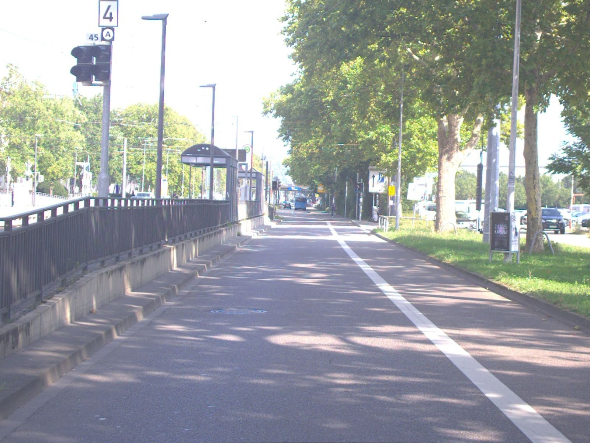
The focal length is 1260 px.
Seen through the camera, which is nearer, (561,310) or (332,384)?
(332,384)

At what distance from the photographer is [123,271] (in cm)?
1715

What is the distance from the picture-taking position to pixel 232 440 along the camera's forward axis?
26.6 feet

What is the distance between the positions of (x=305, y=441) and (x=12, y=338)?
3756mm

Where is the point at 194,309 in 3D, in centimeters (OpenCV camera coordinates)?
(-142, 123, 1784)

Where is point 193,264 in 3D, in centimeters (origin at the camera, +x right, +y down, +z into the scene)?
(-214, 90, 2674)

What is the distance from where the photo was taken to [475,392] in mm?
10141

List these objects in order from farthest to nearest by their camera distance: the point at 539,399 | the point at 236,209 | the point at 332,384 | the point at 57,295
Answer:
the point at 236,209 → the point at 57,295 → the point at 332,384 → the point at 539,399

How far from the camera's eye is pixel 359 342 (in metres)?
13.7

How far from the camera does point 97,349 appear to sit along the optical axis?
1229cm

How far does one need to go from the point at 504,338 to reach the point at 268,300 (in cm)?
604

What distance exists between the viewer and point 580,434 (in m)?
8.39

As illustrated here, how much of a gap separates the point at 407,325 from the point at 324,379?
4.99 meters

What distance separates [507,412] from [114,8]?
11465 mm

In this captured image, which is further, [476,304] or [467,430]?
[476,304]

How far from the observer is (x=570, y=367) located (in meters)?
11.6

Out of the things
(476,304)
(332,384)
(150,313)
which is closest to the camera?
(332,384)

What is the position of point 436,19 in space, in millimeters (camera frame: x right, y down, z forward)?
(3635, -5160, 32367)

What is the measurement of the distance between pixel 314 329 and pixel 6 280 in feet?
16.2

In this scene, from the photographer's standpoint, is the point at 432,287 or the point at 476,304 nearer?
the point at 476,304

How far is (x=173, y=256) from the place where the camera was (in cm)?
2374

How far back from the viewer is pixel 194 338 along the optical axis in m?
14.0

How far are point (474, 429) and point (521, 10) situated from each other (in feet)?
88.2
